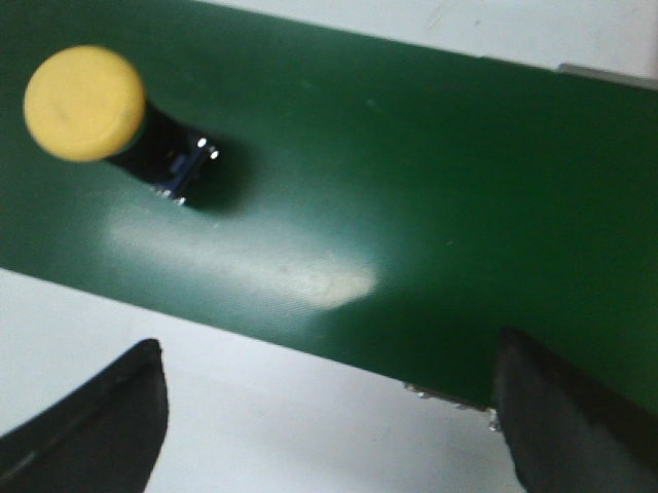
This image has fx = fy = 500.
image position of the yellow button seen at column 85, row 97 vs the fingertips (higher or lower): Higher
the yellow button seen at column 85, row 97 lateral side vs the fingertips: Left
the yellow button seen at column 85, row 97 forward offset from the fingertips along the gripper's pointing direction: 52 mm
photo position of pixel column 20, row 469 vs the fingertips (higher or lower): Lower
